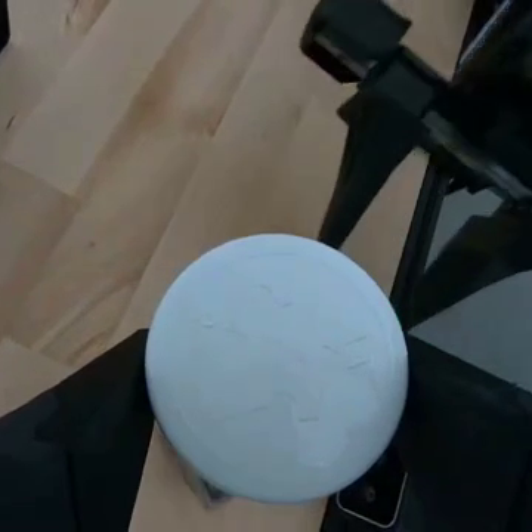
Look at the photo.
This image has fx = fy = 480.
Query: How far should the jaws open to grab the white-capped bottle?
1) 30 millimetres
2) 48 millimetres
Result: 2)
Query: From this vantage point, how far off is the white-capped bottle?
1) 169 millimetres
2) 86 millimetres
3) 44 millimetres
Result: 2)
